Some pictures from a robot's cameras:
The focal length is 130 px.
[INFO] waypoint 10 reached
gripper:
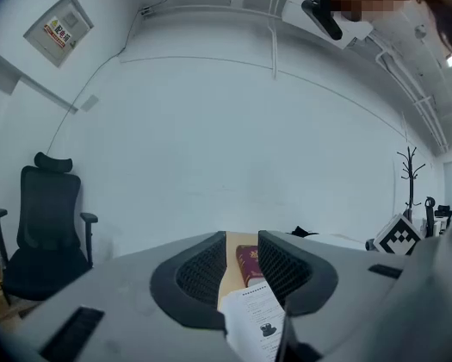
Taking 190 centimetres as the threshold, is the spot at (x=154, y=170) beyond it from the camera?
No
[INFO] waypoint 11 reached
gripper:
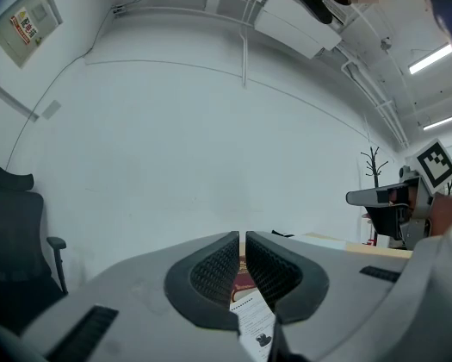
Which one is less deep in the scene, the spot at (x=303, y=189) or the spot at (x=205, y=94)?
The spot at (x=205, y=94)
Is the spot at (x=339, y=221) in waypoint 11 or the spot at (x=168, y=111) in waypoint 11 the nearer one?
The spot at (x=168, y=111) in waypoint 11
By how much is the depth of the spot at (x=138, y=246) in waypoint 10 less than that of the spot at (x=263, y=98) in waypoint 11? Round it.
19 centimetres
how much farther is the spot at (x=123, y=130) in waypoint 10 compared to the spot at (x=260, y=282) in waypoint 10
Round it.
51 centimetres
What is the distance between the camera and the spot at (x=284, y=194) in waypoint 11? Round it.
96 centimetres
